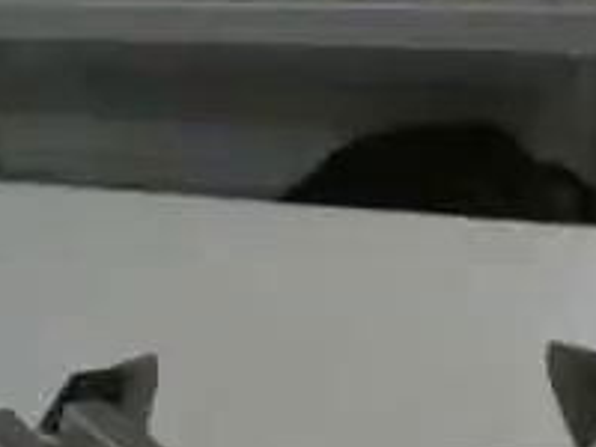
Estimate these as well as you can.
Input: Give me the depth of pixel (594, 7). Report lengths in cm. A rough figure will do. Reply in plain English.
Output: From the viewpoint of this photo, pixel (594, 7) is 83 cm away.
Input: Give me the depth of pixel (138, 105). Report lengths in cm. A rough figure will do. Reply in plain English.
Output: From the viewpoint of this photo, pixel (138, 105) is 137 cm away.
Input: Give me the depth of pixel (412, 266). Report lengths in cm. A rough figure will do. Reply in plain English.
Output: From the viewpoint of this photo, pixel (412, 266) is 38 cm away.
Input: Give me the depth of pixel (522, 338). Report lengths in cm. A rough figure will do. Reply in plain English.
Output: From the viewpoint of this photo, pixel (522, 338) is 33 cm away.
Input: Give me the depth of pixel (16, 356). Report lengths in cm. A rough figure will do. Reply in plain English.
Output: From the viewpoint of this photo, pixel (16, 356) is 35 cm away.
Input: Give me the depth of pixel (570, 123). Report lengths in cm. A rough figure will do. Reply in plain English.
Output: From the viewpoint of this photo, pixel (570, 123) is 122 cm away.
